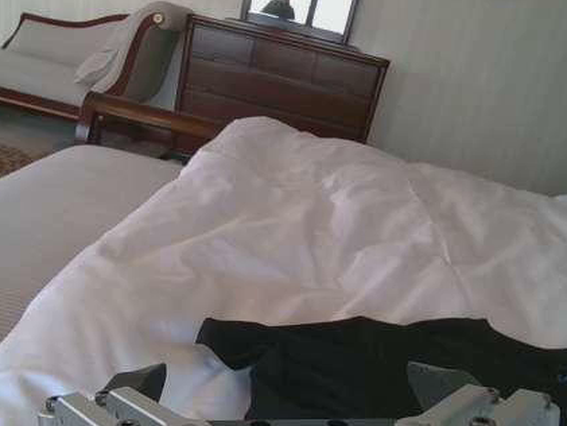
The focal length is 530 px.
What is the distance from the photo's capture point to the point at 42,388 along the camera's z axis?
1.090ft

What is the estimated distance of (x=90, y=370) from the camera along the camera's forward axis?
363mm

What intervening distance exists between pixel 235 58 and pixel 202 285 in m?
2.707

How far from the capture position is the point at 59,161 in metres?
1.438

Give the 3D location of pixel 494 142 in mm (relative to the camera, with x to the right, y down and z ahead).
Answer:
(1405, -465, 3641)

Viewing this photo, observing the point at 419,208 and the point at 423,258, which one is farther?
the point at 419,208

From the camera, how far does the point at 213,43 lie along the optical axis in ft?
10.096

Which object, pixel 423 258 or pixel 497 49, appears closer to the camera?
pixel 423 258

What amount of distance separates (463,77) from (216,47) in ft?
5.275

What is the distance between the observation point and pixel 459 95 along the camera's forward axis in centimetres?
356.4

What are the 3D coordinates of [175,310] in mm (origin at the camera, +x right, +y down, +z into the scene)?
(-100, 91, 484)

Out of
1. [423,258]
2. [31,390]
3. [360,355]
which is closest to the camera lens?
[31,390]

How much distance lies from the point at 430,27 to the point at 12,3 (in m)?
2.719

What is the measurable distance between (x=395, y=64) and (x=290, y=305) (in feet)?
10.474

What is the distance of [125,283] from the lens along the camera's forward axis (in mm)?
487

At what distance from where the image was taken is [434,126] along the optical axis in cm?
363.0

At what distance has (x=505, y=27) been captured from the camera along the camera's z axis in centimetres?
343.5

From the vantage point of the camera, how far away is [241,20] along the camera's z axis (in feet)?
11.203

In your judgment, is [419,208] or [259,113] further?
[259,113]

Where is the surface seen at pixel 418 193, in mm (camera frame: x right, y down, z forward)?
(302, -42, 1217)

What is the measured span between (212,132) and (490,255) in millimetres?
1013

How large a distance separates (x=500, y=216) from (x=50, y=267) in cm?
95.0

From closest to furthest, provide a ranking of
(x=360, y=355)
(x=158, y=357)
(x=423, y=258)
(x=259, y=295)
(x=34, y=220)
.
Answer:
(x=158, y=357) < (x=360, y=355) < (x=259, y=295) < (x=423, y=258) < (x=34, y=220)
